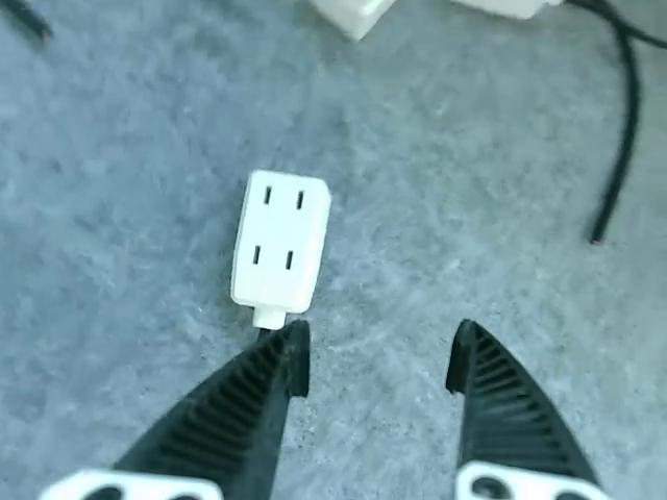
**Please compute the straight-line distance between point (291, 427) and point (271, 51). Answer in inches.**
6

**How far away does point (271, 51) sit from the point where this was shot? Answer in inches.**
8

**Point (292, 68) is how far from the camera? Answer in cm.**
20

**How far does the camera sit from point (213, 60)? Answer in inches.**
7

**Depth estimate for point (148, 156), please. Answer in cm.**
18

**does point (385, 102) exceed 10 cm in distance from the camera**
Yes

